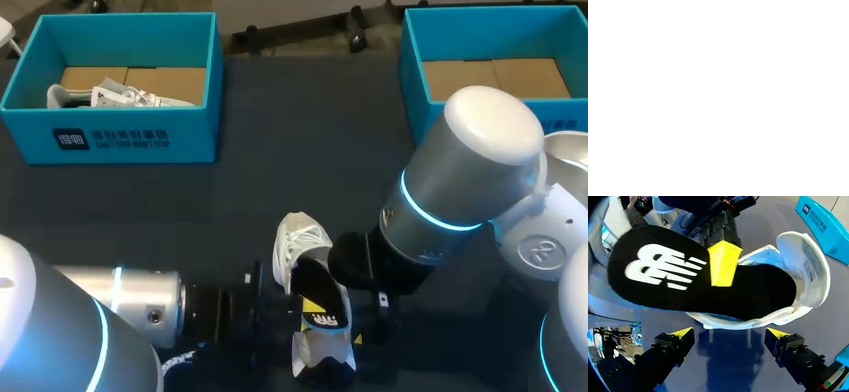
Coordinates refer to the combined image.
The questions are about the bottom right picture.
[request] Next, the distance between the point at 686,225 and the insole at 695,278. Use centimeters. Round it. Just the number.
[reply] 11
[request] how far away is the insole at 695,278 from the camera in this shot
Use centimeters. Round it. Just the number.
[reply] 7
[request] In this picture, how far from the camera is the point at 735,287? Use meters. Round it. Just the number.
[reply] 0.10
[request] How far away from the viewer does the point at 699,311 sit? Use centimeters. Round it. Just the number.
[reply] 7
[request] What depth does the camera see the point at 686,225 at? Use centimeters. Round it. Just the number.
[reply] 12
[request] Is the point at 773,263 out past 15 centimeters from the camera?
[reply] No
